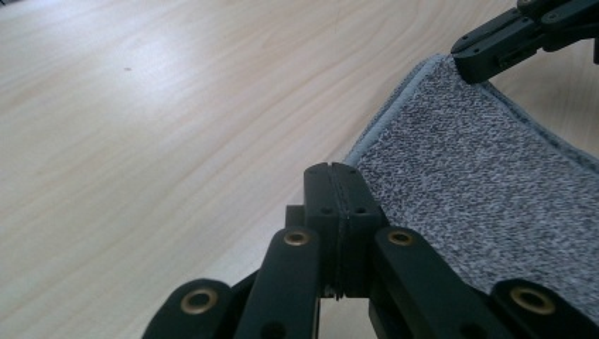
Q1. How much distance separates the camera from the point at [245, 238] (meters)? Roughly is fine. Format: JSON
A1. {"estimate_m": 0.15}

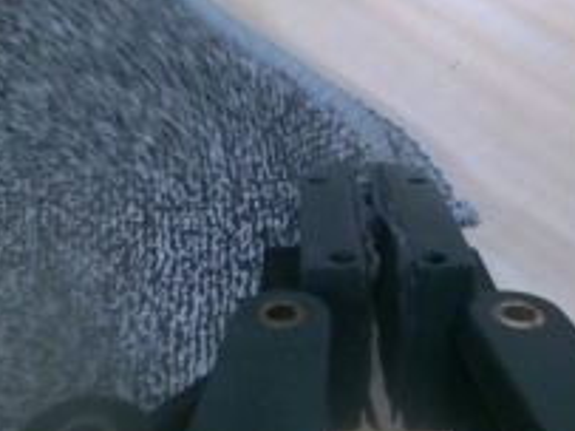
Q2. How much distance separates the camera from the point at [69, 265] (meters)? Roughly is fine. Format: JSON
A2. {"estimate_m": 0.11}

